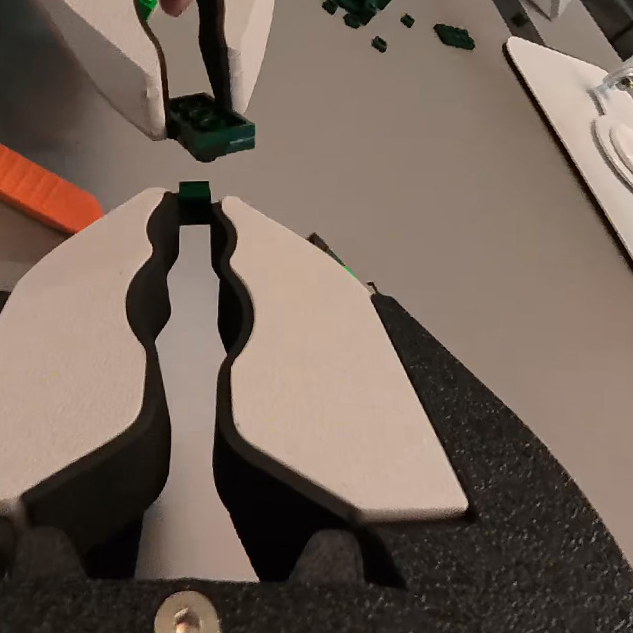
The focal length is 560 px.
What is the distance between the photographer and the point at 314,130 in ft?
0.838

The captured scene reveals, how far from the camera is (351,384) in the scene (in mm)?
83

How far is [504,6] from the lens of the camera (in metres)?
0.479

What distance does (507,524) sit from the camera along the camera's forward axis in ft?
0.234

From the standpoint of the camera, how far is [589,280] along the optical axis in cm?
34.6

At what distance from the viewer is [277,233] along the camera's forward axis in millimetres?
110

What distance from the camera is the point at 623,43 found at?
2858mm

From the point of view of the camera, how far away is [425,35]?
1.205ft

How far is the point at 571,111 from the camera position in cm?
43.8
